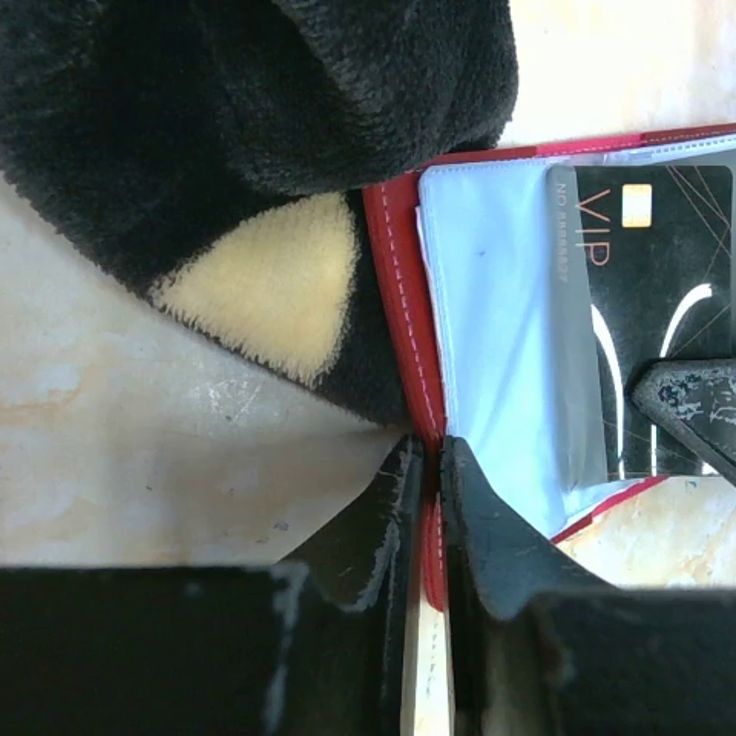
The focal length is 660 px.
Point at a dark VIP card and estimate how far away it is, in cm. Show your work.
Position in the image: (646, 210)
Endpoints: (641, 166), (641, 474)
Apparent size = 474 - 166 = 308 px
Real size ~ 8.3 cm
Distance from the camera = focal length * real size / apparent size = 660 * 8.3 / 308 = 17.8 cm
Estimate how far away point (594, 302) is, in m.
0.17
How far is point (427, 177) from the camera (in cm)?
14.1
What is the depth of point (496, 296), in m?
0.16
